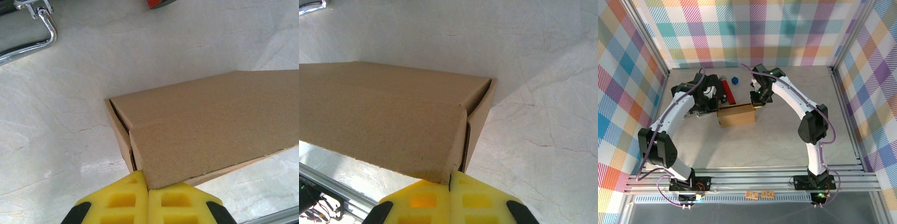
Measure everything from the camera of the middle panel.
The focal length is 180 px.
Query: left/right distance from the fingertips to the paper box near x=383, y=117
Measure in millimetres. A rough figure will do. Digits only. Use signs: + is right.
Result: -35
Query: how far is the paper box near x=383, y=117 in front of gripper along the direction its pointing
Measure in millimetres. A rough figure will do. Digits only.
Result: 20
